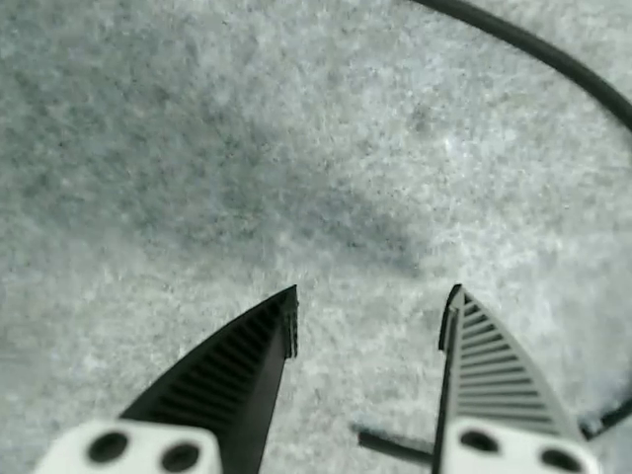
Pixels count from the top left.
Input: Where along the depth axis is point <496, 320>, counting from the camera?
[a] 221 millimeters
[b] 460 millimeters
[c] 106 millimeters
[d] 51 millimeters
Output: [c] 106 millimeters
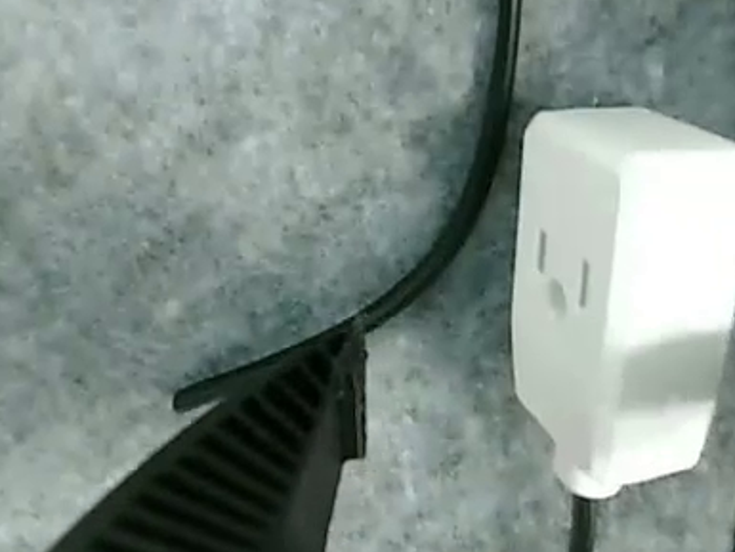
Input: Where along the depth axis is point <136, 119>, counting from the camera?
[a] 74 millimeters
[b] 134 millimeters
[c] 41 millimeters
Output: [b] 134 millimeters
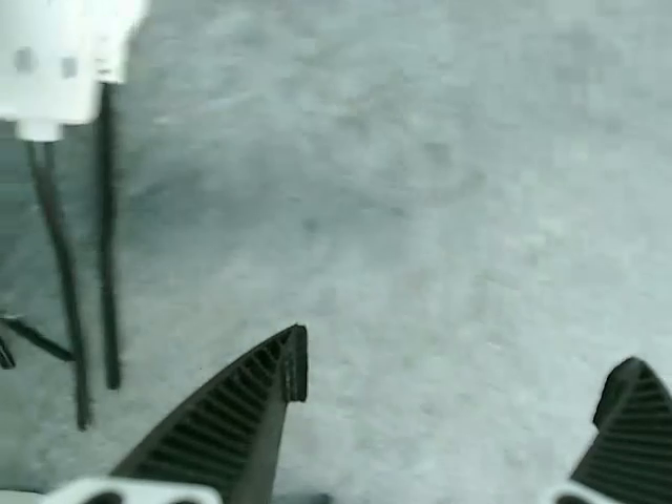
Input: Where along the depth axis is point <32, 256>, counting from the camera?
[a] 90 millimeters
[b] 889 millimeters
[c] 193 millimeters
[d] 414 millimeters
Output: [c] 193 millimeters
